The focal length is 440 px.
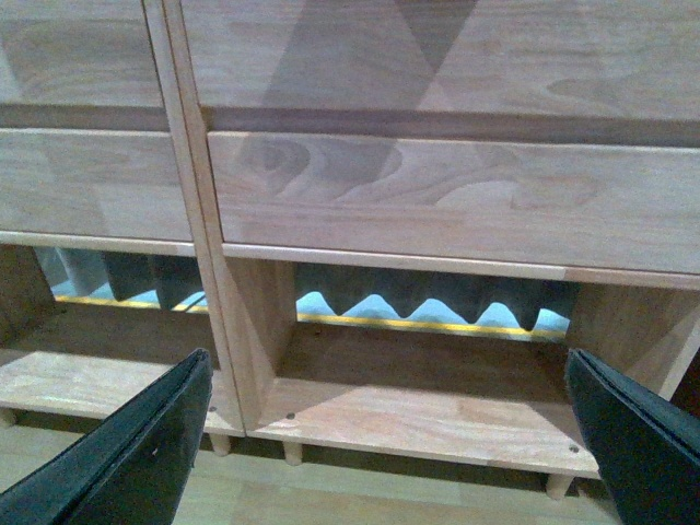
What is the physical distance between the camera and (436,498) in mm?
708

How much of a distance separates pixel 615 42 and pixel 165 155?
1.434 feet

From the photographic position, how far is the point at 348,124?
1.397 feet

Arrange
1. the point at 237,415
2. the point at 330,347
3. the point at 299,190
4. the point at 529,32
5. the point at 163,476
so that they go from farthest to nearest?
the point at 330,347 → the point at 237,415 → the point at 299,190 → the point at 529,32 → the point at 163,476

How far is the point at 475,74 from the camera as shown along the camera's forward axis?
0.381 metres

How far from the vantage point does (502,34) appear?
0.363 m

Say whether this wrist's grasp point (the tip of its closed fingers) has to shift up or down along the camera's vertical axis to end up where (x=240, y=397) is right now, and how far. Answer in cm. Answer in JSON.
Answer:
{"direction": "down", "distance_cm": 17.5}

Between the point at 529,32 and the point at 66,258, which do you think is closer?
the point at 529,32

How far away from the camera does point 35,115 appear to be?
1.553ft

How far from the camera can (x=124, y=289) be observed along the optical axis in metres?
1.048

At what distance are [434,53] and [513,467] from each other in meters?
0.605

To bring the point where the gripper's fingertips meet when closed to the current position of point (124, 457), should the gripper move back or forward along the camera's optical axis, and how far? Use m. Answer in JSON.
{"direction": "back", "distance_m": 0.032}

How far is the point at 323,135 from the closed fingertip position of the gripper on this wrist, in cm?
35.9

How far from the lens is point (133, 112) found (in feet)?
1.473

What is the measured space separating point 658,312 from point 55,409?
95.9 centimetres

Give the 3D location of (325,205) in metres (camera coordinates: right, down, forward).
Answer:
(-0.027, -0.068, 0.471)

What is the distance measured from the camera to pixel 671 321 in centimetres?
53.5

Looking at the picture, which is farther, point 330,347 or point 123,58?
point 330,347

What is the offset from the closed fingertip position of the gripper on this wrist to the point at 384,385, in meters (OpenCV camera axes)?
(0.054, 0.191, 0.689)

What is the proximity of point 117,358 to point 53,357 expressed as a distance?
5.12 inches

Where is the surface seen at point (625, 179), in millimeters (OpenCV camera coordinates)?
(263, -84, 413)

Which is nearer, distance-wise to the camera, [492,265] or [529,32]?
[529,32]

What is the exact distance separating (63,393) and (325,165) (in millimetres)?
674

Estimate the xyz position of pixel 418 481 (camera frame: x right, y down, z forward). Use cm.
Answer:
(11.5, 36.1, 73.0)

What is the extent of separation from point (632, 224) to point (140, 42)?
1.686ft

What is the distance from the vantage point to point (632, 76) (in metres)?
0.365

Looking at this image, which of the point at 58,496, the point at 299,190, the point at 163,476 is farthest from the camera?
the point at 299,190
